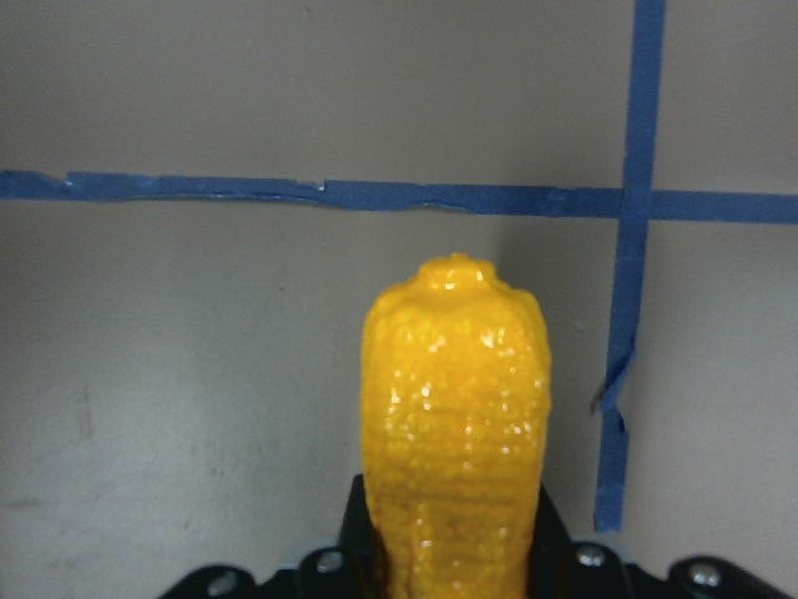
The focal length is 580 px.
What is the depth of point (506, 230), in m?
0.194
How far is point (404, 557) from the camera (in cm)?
13.4
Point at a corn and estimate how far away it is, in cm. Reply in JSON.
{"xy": [455, 404], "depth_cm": 13.2}
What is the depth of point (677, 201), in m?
0.191
